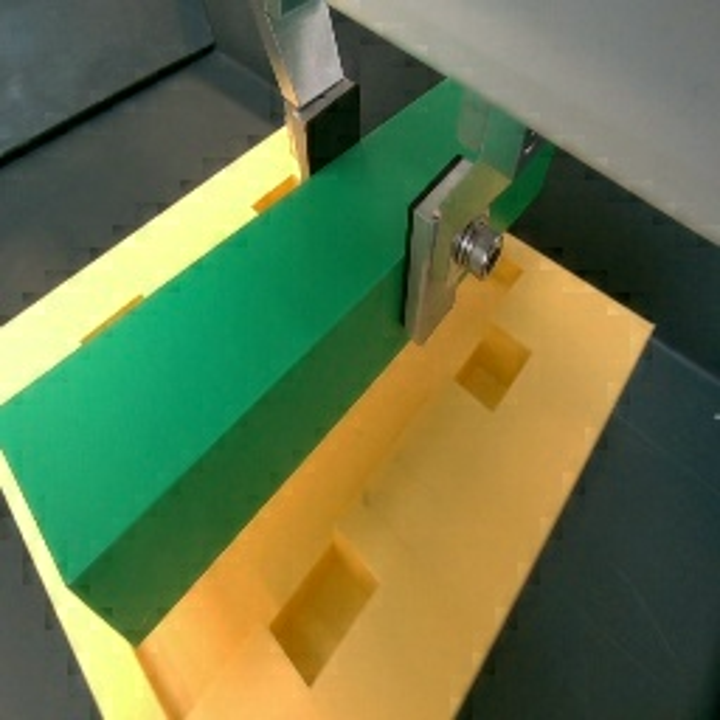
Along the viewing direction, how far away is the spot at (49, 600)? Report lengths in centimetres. Maybe 19.8 cm.
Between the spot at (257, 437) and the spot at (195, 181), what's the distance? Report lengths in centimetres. Roughly 29.8 cm.
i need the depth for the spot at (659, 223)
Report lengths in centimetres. I'd estimate 24.0 cm.
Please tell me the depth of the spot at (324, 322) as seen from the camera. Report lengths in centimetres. That's 10.6 cm.
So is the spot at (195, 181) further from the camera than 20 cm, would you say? yes
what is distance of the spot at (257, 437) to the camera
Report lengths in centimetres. Estimated at 10.1 cm.
